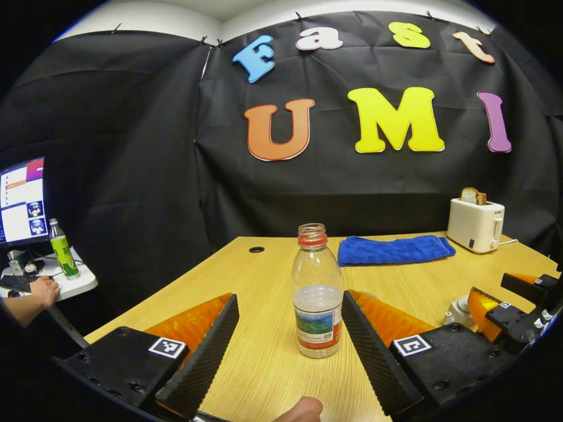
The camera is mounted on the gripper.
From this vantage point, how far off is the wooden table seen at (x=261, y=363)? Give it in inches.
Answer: 8
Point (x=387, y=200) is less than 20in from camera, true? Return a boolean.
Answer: False
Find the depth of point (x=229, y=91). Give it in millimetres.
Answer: 730
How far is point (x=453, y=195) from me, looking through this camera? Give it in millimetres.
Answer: 517
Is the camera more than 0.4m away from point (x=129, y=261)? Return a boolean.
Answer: True
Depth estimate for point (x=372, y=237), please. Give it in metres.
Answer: 0.62
